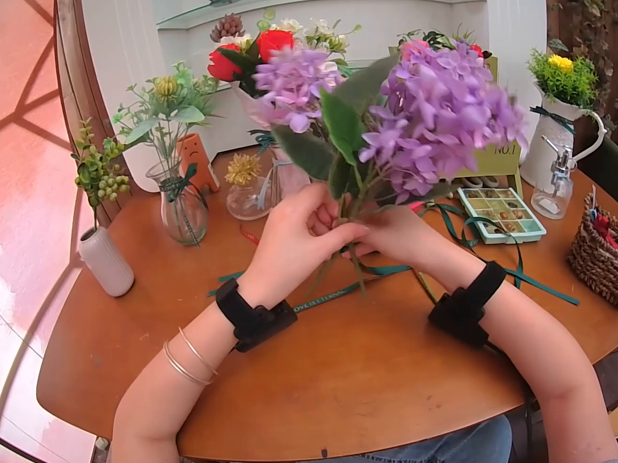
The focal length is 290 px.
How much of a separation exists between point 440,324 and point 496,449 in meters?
0.214

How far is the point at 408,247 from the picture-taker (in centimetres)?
23.8

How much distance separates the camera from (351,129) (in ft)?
0.683

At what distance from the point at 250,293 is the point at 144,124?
256 millimetres

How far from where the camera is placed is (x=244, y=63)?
325 mm

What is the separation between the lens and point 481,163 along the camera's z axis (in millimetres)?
450

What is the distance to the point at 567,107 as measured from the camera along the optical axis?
35.0 cm

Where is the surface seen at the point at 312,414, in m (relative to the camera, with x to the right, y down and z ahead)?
(0.001, 0.169, 0.229)

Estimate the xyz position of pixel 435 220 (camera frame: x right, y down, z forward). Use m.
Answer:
(0.205, -0.020, 0.442)

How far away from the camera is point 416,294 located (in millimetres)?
337

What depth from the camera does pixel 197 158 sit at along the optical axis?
1.802 feet

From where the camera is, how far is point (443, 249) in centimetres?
22.9

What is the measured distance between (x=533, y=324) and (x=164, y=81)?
45.5cm

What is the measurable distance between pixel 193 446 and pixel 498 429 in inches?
14.77

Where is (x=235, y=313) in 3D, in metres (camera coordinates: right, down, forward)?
(-0.058, 0.063, 0.215)

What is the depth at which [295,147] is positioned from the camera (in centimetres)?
25.2
